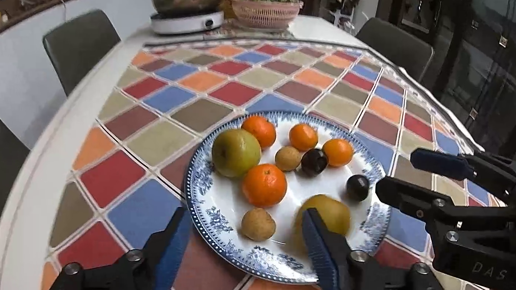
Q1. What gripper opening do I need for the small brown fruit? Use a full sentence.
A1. The small brown fruit is approximately 2.9 cm in width.

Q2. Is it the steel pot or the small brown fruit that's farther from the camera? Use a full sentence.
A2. Comparing the small brown fruit and the steel pot, the more distant object is the steel pot.

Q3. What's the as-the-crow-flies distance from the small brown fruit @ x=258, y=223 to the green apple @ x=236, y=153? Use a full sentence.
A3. The Euclidean distance from the small brown fruit to the green apple measures 6.7 cm.

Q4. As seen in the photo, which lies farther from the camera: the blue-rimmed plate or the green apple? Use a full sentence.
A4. Of the blue-rimmed plate and the green apple, the camera is farther from the green apple.

